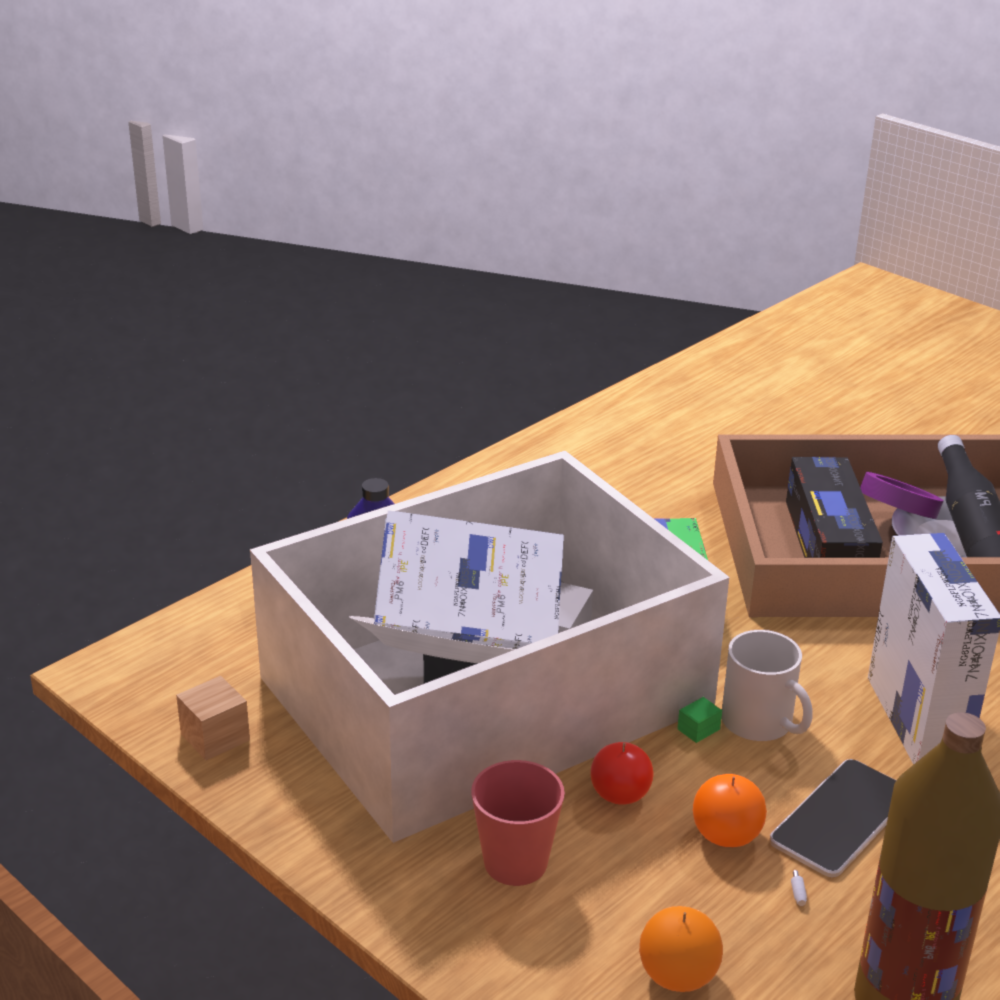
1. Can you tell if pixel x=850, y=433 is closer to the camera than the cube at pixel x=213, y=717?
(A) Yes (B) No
B
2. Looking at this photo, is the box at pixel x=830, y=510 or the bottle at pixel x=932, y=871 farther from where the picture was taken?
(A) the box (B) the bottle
A
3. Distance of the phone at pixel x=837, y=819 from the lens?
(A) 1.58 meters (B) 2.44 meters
A
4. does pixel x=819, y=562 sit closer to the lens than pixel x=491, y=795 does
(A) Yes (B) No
B
